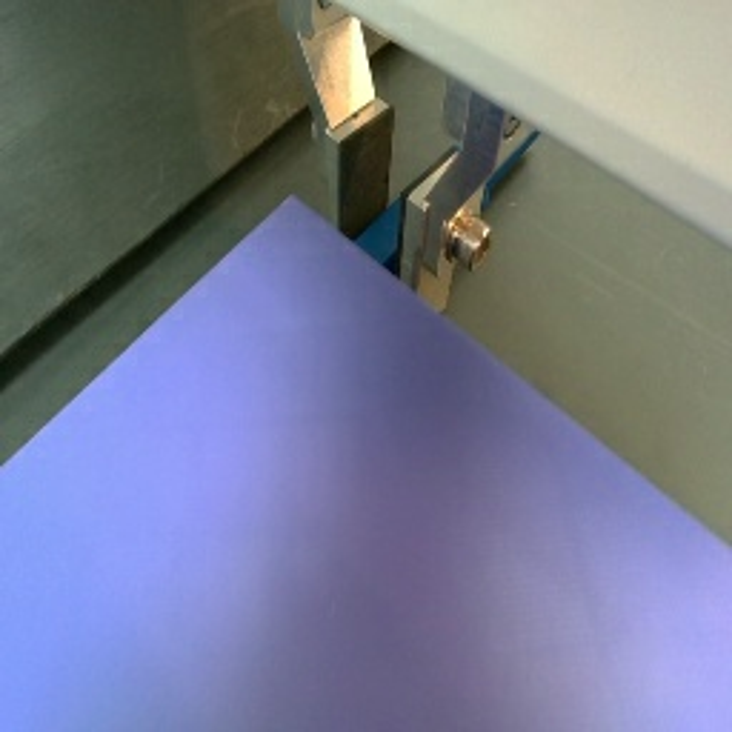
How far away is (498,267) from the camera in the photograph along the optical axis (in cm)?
15.8

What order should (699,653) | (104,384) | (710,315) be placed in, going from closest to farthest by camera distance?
(699,653) < (104,384) < (710,315)

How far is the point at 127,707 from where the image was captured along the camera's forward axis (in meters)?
0.054

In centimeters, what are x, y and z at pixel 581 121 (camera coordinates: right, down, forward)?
(3.0, -2.5, 6.0)

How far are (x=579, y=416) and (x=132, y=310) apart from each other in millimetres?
149

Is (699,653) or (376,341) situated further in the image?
(376,341)

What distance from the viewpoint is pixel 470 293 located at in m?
0.154

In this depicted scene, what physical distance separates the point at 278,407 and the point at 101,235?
4.59 inches

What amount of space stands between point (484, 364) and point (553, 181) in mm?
132

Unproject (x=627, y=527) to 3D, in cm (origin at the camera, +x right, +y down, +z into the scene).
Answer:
(3.7, 1.6, 6.1)

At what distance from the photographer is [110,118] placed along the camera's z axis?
15.4 centimetres

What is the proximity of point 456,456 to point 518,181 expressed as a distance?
0.458 ft

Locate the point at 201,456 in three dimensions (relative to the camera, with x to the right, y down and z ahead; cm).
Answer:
(-2.4, 1.0, 6.8)

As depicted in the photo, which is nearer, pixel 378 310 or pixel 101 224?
pixel 378 310

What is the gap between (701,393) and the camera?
0.434 feet

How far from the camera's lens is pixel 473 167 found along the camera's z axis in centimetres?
10.8

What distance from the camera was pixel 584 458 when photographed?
0.066 meters

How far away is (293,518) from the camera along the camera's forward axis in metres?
0.063

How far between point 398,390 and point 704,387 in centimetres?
11.5

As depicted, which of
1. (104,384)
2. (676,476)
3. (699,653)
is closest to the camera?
(699,653)

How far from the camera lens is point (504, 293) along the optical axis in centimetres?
15.3

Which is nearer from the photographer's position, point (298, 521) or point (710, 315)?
point (298, 521)

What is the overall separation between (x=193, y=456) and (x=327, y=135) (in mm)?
90
